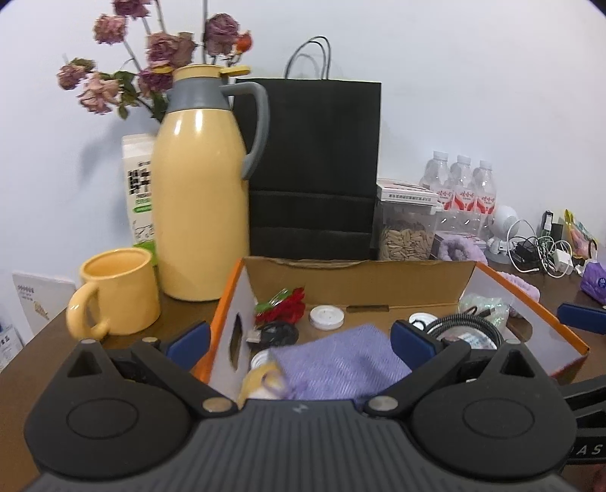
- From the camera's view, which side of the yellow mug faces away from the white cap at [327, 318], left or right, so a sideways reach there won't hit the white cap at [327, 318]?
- Left.
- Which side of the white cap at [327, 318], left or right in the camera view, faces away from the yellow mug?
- Right.
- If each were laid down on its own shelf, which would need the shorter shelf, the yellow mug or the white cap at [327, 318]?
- The white cap.
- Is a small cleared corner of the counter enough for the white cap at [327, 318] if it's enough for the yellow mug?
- Yes.
